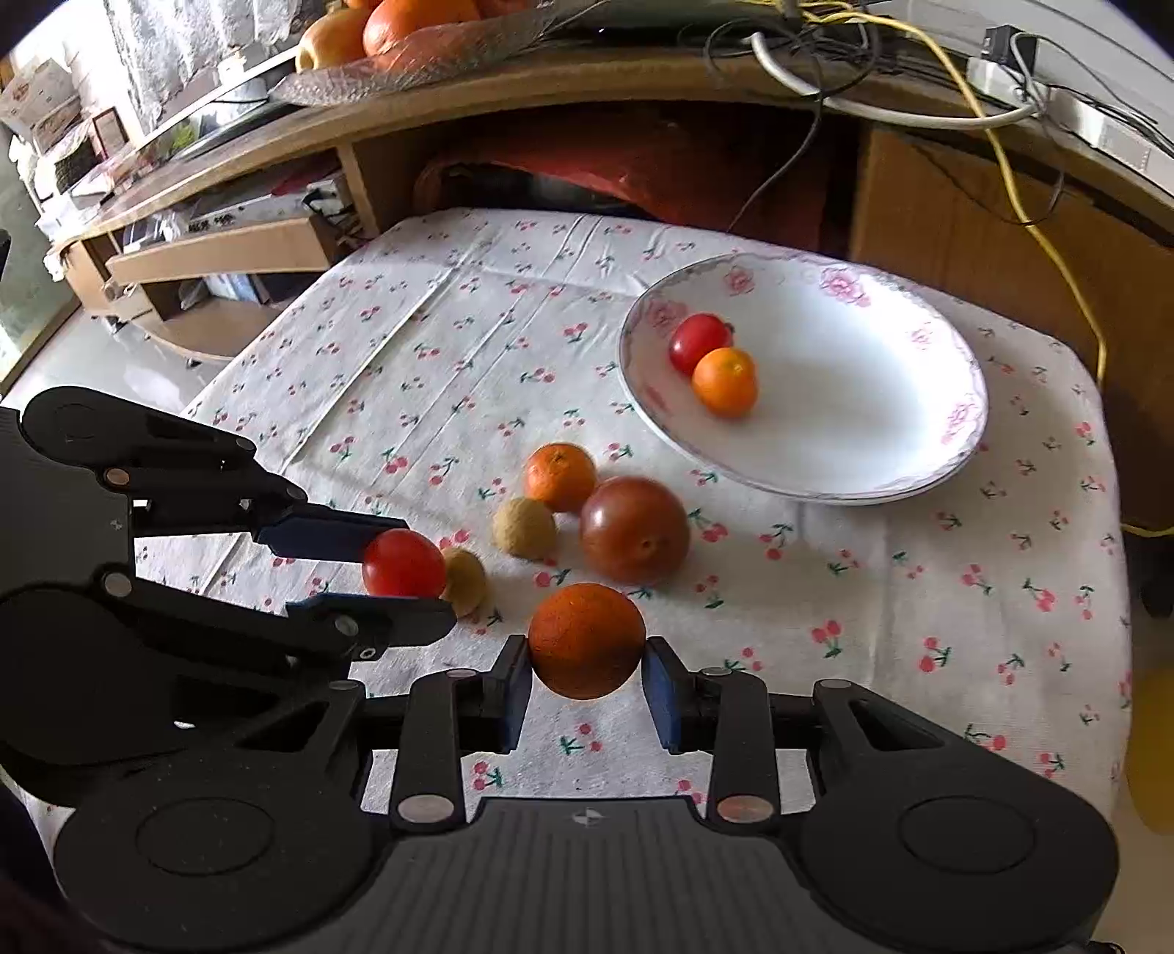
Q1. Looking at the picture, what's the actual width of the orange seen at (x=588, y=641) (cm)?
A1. Approximately 3.1 cm.

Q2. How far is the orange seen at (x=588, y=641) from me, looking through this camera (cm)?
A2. 13.3 cm.

